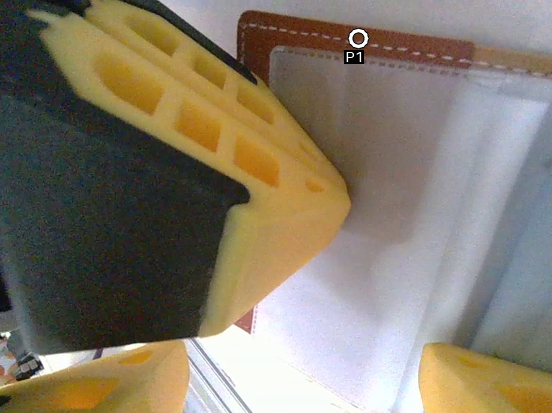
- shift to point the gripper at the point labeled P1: 1.1 centimeters right; 7.3 centimeters up
